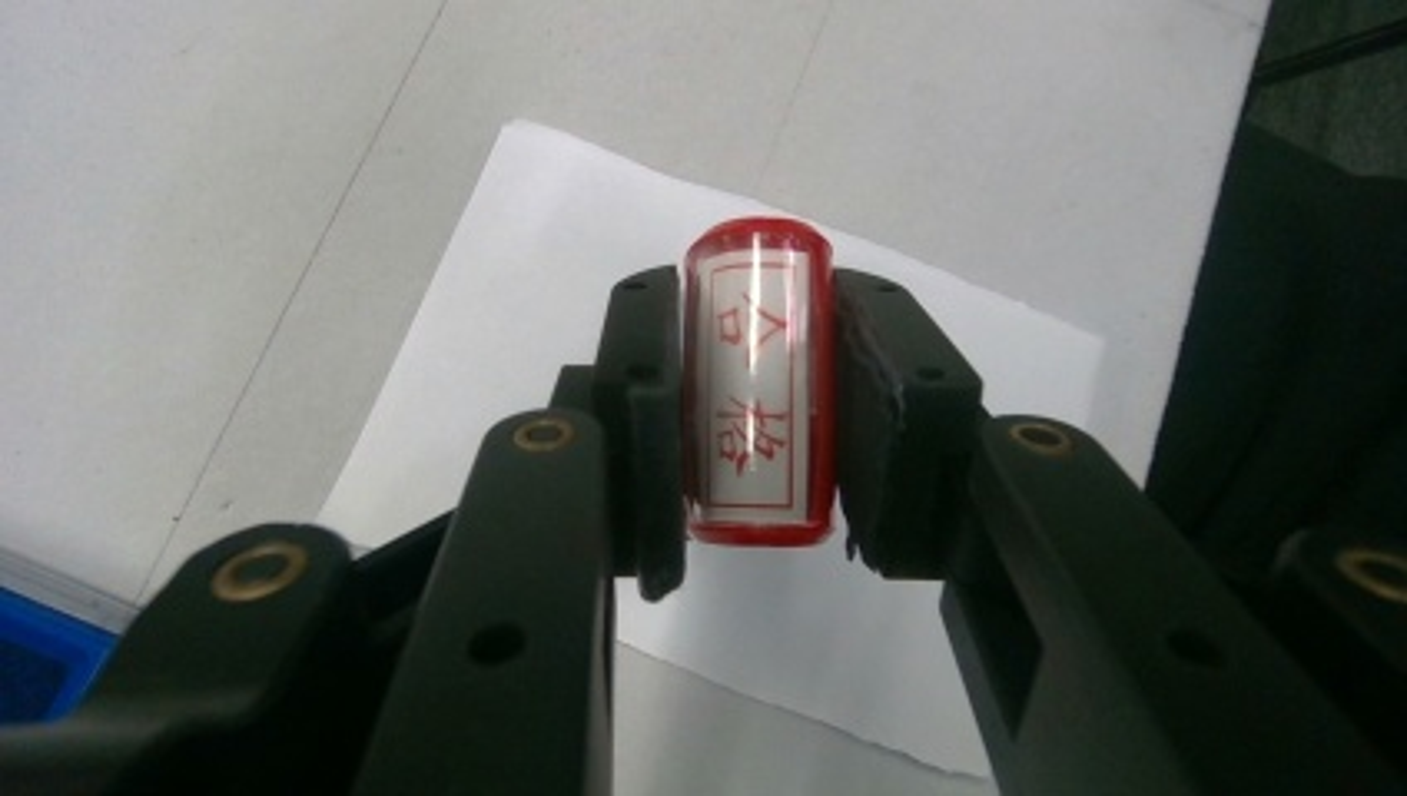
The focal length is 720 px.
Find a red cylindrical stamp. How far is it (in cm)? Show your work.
Pixel: (758, 399)
Endpoints: (758, 217), (758, 545)
Apparent size = 545 - 217 = 328 px
Real size ≈ 4.7 cm
Distance = focal length * real size / apparent size = 720 * 4.7 / 328 = 10.3 cm
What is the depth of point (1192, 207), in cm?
17.9
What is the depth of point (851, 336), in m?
0.100
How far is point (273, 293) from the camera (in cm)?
16.7
